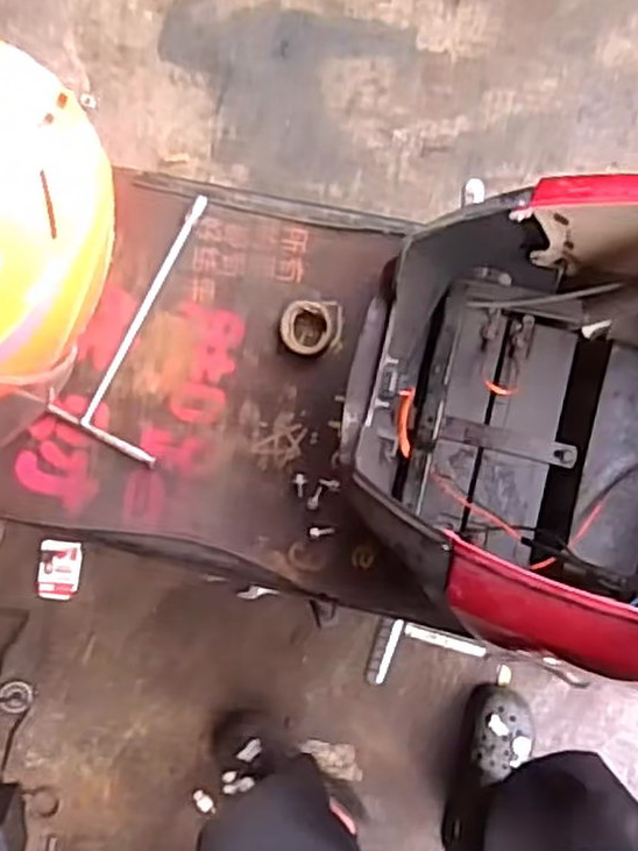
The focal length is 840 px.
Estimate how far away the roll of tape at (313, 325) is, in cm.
83.1
